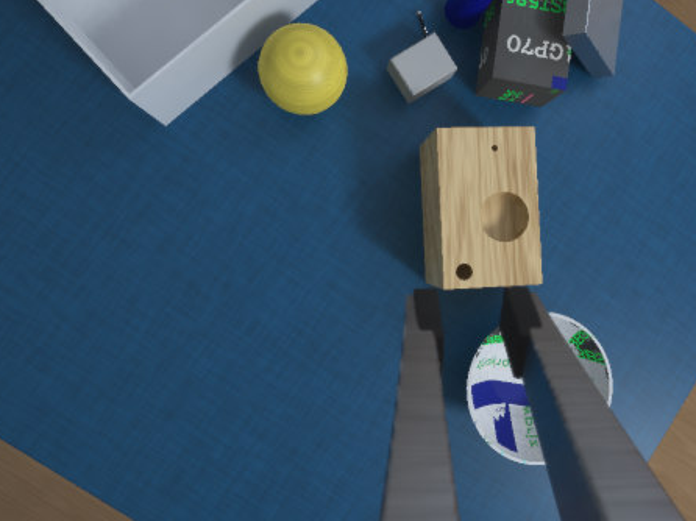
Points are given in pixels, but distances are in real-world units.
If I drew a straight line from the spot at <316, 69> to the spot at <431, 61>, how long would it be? 10.0 centimeters.
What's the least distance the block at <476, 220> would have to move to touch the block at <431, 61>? 3.6 centimeters.
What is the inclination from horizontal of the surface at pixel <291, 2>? 90°.
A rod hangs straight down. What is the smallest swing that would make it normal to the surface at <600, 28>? 46°.
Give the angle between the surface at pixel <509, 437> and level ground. 53°.
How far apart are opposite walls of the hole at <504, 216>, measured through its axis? 3.6 centimeters.
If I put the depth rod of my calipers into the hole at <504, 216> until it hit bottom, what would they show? 1.5 centimeters.
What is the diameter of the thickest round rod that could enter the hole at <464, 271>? 1.2 centimeters.
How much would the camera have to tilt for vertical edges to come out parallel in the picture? 88°.
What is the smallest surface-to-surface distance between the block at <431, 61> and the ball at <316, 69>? 3.6 centimeters.
